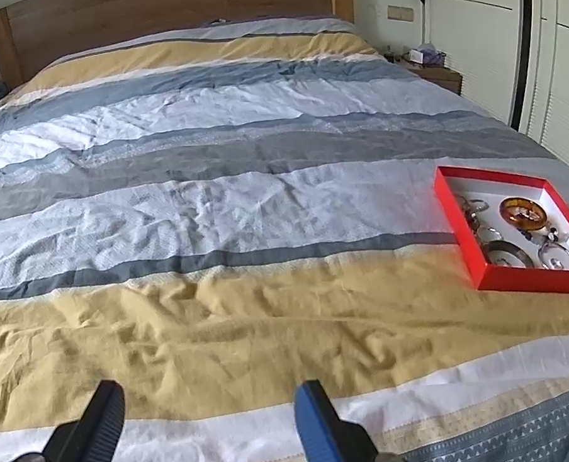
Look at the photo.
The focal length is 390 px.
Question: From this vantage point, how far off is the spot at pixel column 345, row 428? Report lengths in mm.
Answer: 88 millimetres

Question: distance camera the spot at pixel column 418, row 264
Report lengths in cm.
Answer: 41 centimetres

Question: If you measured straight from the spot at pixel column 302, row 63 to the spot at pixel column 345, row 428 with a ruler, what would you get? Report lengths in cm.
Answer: 138 centimetres

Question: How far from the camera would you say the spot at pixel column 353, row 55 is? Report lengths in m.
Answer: 1.46 metres

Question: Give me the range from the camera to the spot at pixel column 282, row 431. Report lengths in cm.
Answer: 25 centimetres

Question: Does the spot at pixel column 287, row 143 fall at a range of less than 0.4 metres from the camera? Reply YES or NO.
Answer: NO

